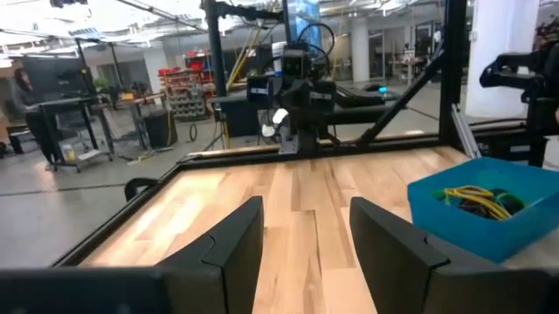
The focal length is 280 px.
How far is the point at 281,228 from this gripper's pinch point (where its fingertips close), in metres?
0.265

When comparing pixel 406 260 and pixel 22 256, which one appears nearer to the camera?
pixel 406 260

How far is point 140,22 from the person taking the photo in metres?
3.504

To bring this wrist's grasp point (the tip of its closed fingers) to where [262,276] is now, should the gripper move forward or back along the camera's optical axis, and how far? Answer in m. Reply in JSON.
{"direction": "forward", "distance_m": 0.185}

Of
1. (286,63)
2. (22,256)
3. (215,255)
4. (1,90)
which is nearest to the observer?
(215,255)

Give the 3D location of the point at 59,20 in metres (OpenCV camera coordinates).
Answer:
(-2.718, -1.705, 3.422)

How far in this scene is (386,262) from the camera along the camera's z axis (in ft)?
0.251

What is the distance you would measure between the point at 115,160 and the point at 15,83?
4.333 feet

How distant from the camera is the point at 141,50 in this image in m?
3.639

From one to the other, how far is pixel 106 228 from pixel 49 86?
3758 mm

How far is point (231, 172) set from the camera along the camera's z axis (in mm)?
541

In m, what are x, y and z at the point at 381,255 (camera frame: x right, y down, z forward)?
(0.028, 0.027, 0.079)

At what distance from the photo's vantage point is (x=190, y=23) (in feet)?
11.596

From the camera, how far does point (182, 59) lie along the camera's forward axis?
12.170 ft

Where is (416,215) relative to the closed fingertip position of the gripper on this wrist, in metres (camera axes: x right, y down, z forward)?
(0.154, 0.050, 0.235)

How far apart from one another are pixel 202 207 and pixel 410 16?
11.551 ft

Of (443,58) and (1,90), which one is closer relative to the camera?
(443,58)

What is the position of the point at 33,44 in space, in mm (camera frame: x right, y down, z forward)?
(-3086, -1428, 3479)

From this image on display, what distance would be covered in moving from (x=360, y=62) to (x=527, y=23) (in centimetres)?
147.3

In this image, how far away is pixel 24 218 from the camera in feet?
7.380

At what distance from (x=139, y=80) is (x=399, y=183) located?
4.047m

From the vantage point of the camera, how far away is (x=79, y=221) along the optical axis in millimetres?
2109

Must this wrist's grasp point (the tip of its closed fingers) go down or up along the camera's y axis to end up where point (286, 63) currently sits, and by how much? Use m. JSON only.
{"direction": "up", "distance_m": 0.192}

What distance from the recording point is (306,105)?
548mm

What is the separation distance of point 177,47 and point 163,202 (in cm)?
373.1

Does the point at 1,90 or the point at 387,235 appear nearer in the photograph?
the point at 387,235

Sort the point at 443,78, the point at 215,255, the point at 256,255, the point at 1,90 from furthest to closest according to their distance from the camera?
1. the point at 1,90
2. the point at 443,78
3. the point at 256,255
4. the point at 215,255
